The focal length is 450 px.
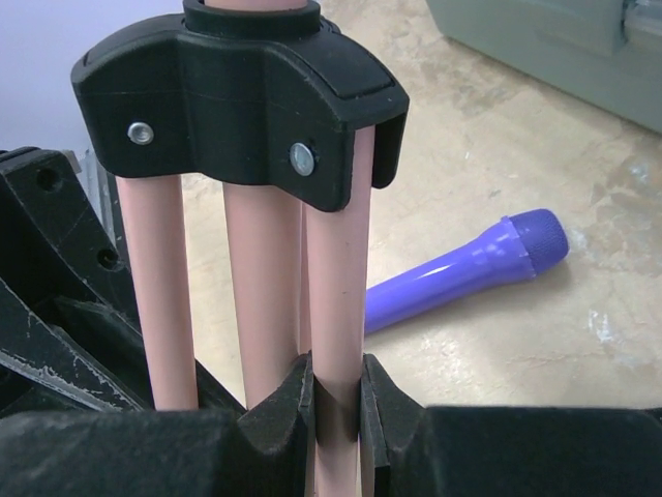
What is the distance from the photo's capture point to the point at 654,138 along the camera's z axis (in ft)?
1.134

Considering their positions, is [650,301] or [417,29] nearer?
[650,301]

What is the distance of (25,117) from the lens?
676 mm

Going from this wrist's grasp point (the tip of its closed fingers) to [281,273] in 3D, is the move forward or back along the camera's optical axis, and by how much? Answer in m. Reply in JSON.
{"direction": "back", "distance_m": 0.026}

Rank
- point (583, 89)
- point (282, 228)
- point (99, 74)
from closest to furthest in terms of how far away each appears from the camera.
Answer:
1. point (99, 74)
2. point (282, 228)
3. point (583, 89)

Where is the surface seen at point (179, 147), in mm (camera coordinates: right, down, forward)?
(-32, -21, 95)

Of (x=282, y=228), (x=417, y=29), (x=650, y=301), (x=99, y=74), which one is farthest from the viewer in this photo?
(x=417, y=29)

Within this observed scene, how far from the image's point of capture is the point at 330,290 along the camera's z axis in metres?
0.103

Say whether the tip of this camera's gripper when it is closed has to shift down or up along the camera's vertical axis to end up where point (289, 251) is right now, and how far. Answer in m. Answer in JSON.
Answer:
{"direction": "up", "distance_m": 0.037}

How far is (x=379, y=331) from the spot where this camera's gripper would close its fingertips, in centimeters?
22.9

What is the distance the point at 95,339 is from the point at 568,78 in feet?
1.308

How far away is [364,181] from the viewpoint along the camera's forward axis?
0.092 meters

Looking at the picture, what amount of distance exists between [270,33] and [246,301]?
69mm

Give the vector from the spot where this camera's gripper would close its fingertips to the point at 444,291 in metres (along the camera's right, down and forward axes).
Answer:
(0.082, -0.006, 0.185)

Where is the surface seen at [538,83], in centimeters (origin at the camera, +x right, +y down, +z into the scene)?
(19.9, -15.8, 42.3)

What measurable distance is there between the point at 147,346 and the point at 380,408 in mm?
74

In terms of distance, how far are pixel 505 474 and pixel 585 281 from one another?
1.102 feet

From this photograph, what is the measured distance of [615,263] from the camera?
0.314 meters

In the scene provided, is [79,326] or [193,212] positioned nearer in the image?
[79,326]

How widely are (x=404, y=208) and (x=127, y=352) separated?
1.012ft

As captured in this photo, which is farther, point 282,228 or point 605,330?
point 605,330

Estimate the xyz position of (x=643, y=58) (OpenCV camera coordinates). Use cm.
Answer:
(20.8, -12.6, 29.0)

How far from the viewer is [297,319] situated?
0.132 metres

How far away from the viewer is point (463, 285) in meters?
0.326

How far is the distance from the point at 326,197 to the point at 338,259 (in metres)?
0.016

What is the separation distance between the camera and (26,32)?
0.605 m

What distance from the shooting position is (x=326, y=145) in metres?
0.082
